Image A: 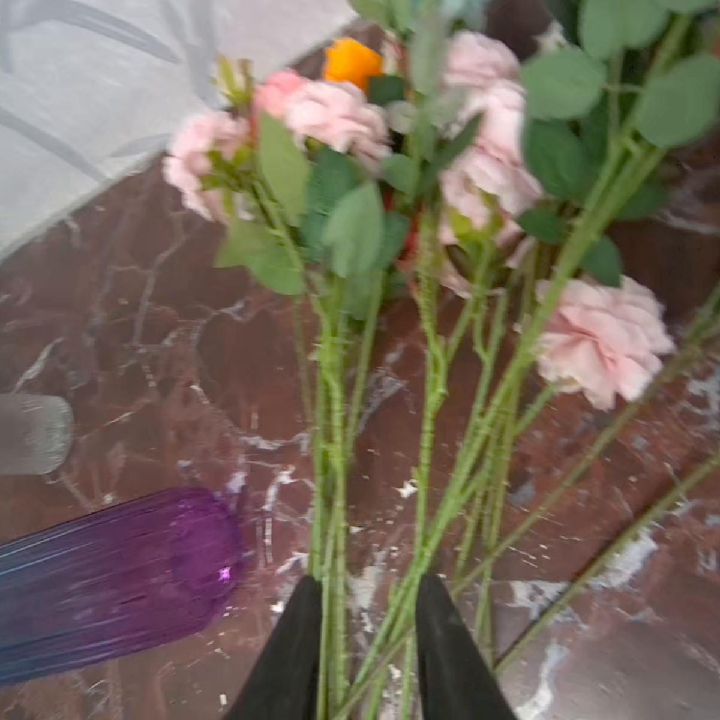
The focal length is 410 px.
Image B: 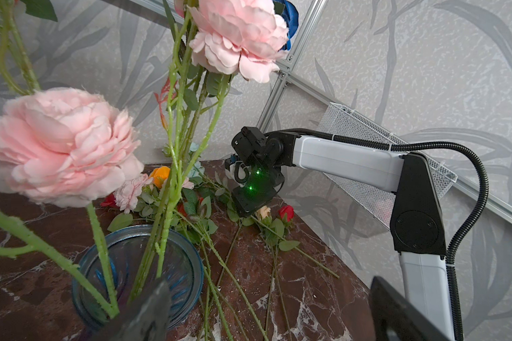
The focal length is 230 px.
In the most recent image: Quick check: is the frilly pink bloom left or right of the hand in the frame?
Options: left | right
left

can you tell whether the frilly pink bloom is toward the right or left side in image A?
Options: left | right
right

